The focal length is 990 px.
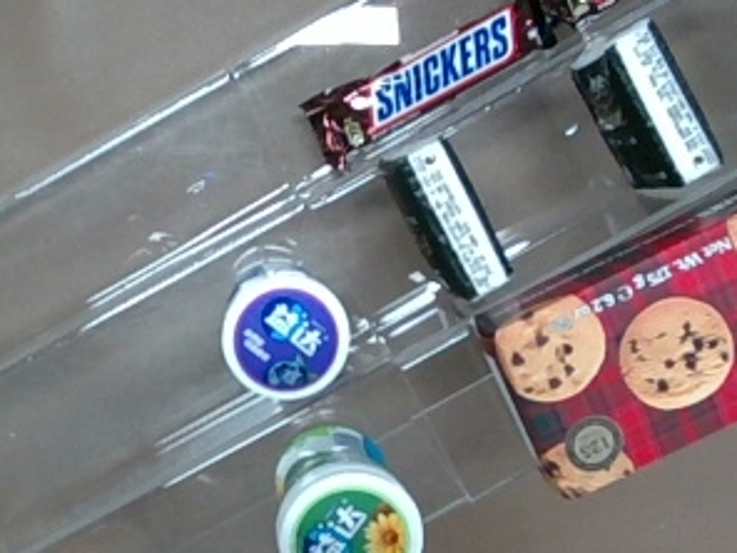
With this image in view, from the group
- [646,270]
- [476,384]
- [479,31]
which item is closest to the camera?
[646,270]

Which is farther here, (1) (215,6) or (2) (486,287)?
(1) (215,6)

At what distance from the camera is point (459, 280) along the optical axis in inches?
16.91

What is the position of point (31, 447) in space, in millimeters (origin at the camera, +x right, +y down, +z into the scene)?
(-196, 99, 554)

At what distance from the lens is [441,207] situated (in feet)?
1.384

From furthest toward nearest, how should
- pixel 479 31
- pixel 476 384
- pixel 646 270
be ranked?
pixel 476 384, pixel 479 31, pixel 646 270

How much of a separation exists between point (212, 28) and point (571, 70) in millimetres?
199

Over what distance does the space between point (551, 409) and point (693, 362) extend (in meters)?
0.057

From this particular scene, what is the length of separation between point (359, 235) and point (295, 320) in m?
0.188

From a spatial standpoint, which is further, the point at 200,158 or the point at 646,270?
the point at 200,158

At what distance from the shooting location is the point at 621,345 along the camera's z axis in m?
0.400

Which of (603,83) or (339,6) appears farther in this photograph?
(339,6)

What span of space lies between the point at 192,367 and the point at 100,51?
0.602 feet

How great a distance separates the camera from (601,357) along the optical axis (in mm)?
400

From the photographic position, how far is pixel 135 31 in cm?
54.5

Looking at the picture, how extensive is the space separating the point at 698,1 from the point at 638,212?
118 mm

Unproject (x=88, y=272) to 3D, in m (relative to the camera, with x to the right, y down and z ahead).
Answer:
(-0.158, -0.002, 0.549)

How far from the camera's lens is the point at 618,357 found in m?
0.401

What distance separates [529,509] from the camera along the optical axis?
597 mm

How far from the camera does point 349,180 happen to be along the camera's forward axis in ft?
1.588

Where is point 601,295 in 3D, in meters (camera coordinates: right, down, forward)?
(0.090, 0.008, 0.398)

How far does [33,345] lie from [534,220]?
11.58 inches

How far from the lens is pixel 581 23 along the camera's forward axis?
44.4 cm
